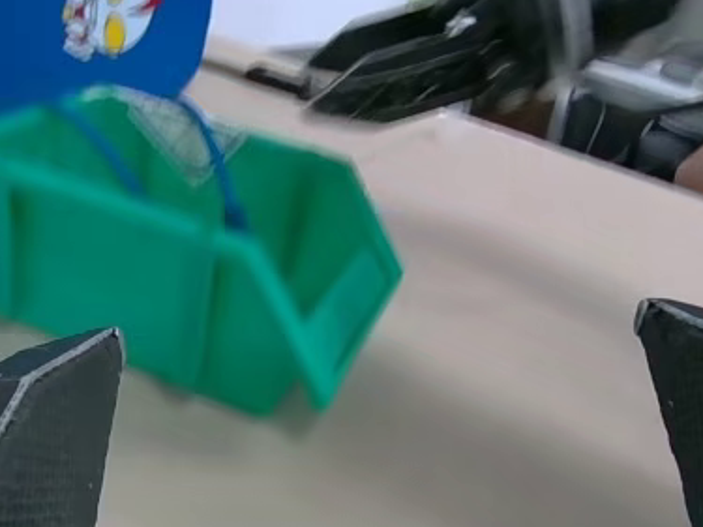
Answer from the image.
Prompt: Compute the depth of the bin at <164, 276> in camera coordinates. (in millimetres) Reply in plain English.
Response: About 255 mm.

Prompt: How far do you reckon the spot at <287, 167> is from the spot at <657, 332>, in millimetres? Reply in plain English.
Response: My estimate is 251 mm.

Prompt: Can you tell how far the spot at <330, 180> is from the camera, in millimetres? Reply in plain English.
Response: Estimated at 333 mm.

Prompt: How far into the scene is the spot at <657, 332>, counting from the camera, in millimetres? Reply in plain English.
Response: That's 100 mm.

Prompt: What's the range from the camera to the spot at <169, 428>, in millimetres? Reply in plain English.
Response: That's 264 mm.

Prompt: is the spot at <563, 45> more distant from the lens than the spot at <51, 522>
True or false?
Response: True

Prompt: How much farther from the camera is the spot at <287, 167> than the spot at <688, 334>, in millimetres? Reply in plain English.
Response: Close to 246 mm.

